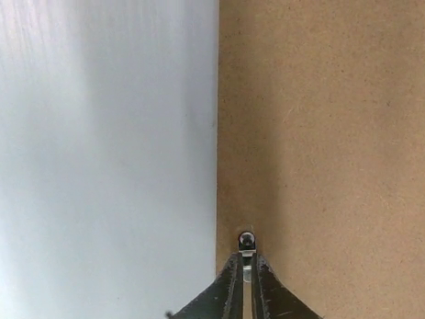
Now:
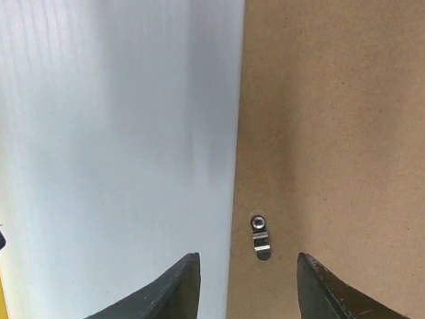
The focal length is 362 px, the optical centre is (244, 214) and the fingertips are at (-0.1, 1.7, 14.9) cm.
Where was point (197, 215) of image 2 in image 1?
[176, 232]
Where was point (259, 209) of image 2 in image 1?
[247, 223]
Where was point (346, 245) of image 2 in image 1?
[349, 261]
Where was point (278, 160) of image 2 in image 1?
[267, 166]
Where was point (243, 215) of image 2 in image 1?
[229, 231]
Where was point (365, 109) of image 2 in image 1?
[370, 102]
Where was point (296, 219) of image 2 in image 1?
[290, 233]
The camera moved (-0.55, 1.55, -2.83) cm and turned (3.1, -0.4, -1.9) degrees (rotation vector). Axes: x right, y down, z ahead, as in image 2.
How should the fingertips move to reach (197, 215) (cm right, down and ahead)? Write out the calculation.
Match in image 1: (176, 232)
Lens distortion: small
Corrected for the turn = (176, 232) rotated by (-3.1, 0.4, 1.9) degrees = (177, 249)
Parallax in y = 249 - 215 = 34 px
Pixels from centre = 249 - 214 = 35 px
Depth = (focal length × move down - pixels from centre × move ahead) / parallax = (362 × 1.55 - 35 × (-2.83)) / 34 = (561.1 - (-99.05)) / 34 = 660.15 / 34 = 19.4 cm
Right of the camera = (x - centre x) × depth / focal length = (197 - 244) × 19.4 / 362 = -2.5 cm
Down from the camera = (y - centre y) × depth / focal length = (215 - 214) × 19.4 / 362 = 0.1 cm
Offset = (right, down, depth) - fingertips = (-2.5, 0.1, 19.4) - (-0.1, 1.7, 14.9) = (-2.4, -1.6, 4.5) cm
If I closed now, would that point be between the fingertips? no
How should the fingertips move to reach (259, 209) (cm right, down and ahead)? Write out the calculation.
Match in image 1: (247, 223)
Lens distortion: small
Corrected for the turn = (247, 223) rotated by (-3.1, 0.4, 1.9) degrees = (249, 243)
Parallax in y = 243 - 209 = 34 px
Pixels from centre = 243 - 214 = 29 px
Depth = (focal length × move down - pixels from centre × move ahead) / parallax = (362 × 1.55 - 29 × (-2.83)) / 34 = (561.1 - (-82.07)) / 34 = 643.17 / 34 = 18.9 cm
Right of the camera = (x - centre x) × depth / focal length = (259 - 244) × 18.9 / 362 = 0.8 cm
Down from the camera = (y - centre y) × depth / focal length = (209 - 214) × 18.9 / 362 = -0.3 cm
Offset = (right, down, depth) - fingertips = (0.8, -0.3, 18.9) - (-0.1, 1.7, 14.9) = (0.9, -2.0, 4.0) cm
If I closed now, would that point be between the fingertips? no
